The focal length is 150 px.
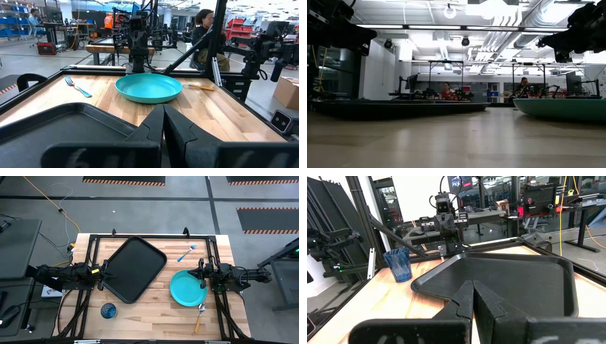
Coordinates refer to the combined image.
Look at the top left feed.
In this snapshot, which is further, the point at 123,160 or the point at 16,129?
the point at 16,129

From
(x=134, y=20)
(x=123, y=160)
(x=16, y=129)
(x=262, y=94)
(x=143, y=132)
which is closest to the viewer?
(x=123, y=160)

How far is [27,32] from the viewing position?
497.6 centimetres

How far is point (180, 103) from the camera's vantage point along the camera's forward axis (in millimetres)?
517

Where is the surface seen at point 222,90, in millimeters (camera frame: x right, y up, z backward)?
(307, -23, -647)

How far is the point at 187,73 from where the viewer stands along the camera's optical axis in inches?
31.71

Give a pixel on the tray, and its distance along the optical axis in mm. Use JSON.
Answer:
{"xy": [61, 121], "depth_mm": 384}

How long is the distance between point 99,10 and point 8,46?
11.583 feet

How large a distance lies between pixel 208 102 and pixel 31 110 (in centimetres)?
56.0

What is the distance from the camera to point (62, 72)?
725 mm

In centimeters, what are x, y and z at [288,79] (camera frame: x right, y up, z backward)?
(250.4, 9.6, -271.6)

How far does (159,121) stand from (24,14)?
6.60 metres

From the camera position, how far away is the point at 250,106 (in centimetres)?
253.4

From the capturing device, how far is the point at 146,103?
50.7cm

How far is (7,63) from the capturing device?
367.9cm

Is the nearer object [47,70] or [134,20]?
[134,20]

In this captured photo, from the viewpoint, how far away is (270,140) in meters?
0.36

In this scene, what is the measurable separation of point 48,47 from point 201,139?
18.937 feet
